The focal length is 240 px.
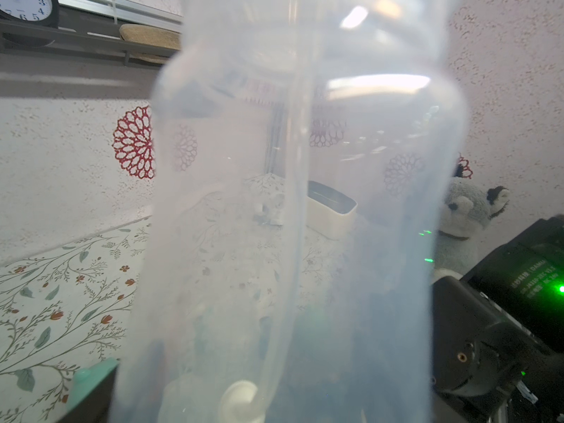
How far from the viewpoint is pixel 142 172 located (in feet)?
1.894

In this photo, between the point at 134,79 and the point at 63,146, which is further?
the point at 134,79

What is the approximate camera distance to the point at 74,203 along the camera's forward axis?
48.3 cm

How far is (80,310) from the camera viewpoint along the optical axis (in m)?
0.357

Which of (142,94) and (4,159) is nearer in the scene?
(4,159)

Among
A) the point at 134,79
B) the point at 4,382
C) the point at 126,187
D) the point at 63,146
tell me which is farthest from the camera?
the point at 126,187

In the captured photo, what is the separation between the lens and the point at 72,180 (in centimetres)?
46.7

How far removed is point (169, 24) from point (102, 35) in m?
0.148

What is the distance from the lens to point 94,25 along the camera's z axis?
35.9 centimetres

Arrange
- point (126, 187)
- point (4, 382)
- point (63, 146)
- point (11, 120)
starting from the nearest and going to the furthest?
point (4, 382) < point (11, 120) < point (63, 146) < point (126, 187)

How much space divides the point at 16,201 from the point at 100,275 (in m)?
0.207

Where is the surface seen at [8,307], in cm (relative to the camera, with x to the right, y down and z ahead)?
(-42.2, 13.9, 33.6)

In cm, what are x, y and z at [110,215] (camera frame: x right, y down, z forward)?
(-41.8, 0.9, 54.9)

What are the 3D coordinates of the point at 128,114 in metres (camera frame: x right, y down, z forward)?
(-0.348, -0.205, 0.508)

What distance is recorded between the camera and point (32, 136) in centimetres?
39.6

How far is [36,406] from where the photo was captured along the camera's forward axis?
25.5 centimetres

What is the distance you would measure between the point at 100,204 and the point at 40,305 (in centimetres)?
23.6

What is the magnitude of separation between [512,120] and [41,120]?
932mm

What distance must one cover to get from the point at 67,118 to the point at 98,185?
0.460 feet

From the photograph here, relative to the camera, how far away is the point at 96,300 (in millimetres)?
377

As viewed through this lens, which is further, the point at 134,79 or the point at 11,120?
the point at 134,79

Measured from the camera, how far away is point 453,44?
21.16 inches

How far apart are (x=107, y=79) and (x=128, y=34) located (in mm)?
126
